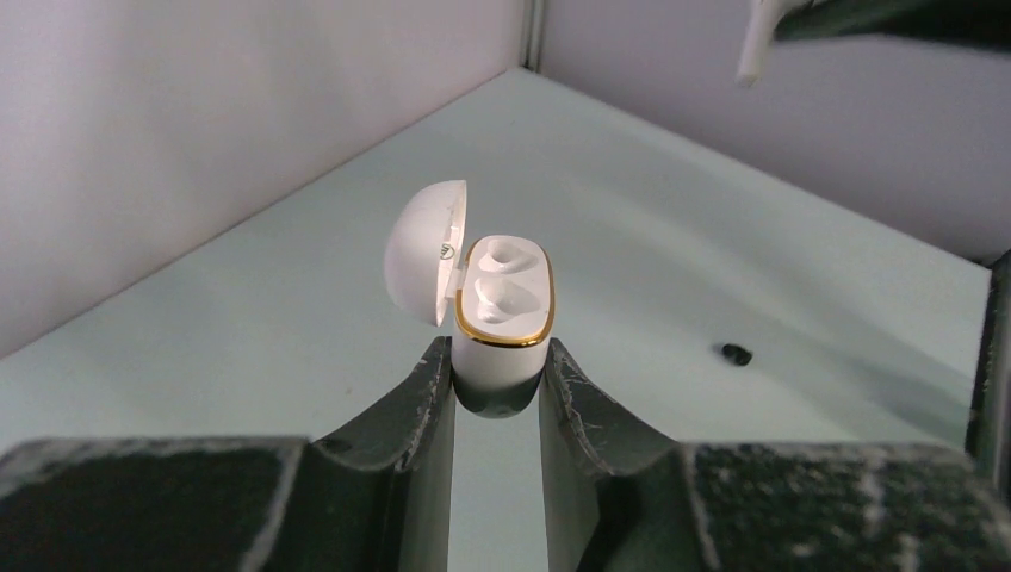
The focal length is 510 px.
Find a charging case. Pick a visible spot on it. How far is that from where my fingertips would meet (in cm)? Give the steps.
Where the fingertips would meet: pixel (503, 352), depth ≈ 14.9 cm
Charging case: pixel (496, 285), depth ≈ 12.0 cm
Ahead = object depth − fingertip depth = 12.0 − 14.9 = -2.9 cm
Right of the fingertips ≈ -0.1 cm
Down from the fingertips ≈ -1.9 cm
Total distance = √(ahead² + right² + down²) = √((-2.9)² + (-0.1)² + (-1.9)²) = 3.5 cm
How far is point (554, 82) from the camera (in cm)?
82.3
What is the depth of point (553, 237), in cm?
58.7
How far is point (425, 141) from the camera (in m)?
0.692
